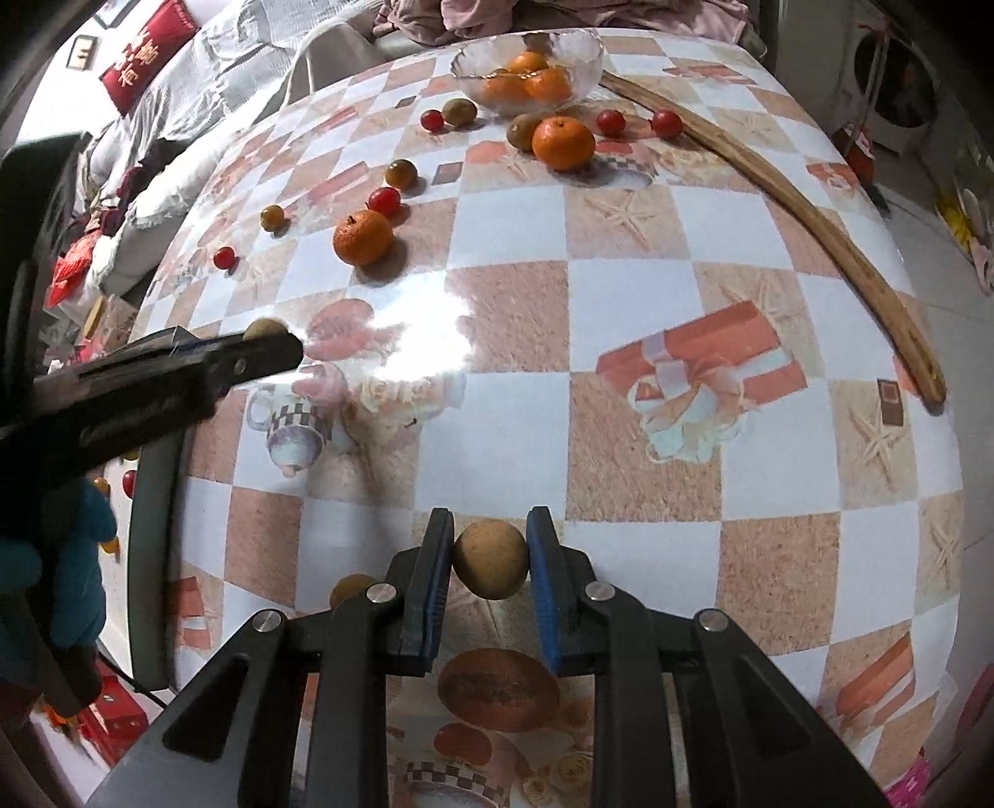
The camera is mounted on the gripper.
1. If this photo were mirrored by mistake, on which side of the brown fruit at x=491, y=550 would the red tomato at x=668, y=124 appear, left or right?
left
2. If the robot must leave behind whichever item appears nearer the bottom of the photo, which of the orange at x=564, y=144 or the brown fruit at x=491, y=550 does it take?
the orange
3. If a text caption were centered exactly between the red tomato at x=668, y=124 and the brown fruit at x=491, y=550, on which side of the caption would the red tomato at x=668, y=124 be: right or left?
right
